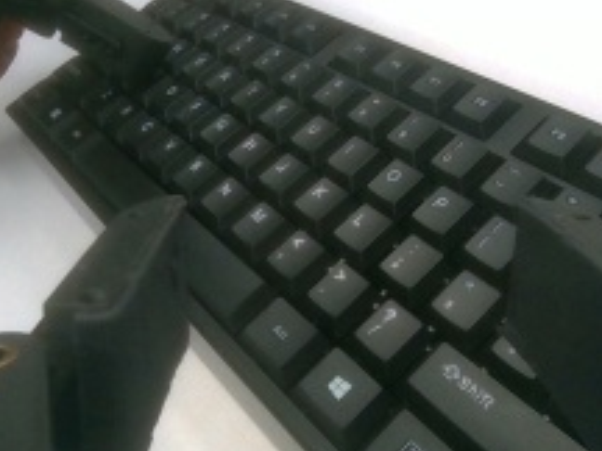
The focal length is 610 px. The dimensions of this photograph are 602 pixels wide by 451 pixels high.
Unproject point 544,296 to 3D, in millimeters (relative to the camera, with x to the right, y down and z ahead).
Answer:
(36, 11, 91)

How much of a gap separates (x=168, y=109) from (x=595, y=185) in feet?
0.523

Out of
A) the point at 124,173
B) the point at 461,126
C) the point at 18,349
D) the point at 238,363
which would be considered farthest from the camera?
the point at 124,173

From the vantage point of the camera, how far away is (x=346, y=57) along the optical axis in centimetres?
23.0

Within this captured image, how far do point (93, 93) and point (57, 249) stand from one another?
0.245 feet

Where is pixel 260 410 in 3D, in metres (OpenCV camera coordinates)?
(-0.012, 0.053, 0.176)

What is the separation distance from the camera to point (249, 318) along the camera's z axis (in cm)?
17.7

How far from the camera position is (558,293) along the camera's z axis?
8.8 cm

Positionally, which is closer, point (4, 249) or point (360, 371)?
point (360, 371)

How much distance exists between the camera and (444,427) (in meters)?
0.143

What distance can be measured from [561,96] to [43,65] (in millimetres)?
269

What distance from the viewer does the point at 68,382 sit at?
2.76 inches

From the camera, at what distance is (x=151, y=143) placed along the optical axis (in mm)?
235

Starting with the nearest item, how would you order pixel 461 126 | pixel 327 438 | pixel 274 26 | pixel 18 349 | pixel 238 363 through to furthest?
1. pixel 18 349
2. pixel 327 438
3. pixel 238 363
4. pixel 461 126
5. pixel 274 26

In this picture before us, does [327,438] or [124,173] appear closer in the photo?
[327,438]

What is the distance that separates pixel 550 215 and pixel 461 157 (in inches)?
3.76

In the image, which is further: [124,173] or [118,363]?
[124,173]

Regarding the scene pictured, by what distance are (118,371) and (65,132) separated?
0.693ft

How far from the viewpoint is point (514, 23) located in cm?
25.3

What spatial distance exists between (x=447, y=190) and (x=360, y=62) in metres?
0.072

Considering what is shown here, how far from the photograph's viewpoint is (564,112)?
188mm

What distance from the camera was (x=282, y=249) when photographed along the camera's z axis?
0.602 feet

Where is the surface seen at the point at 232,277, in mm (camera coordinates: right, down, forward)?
(-21, 15, 184)
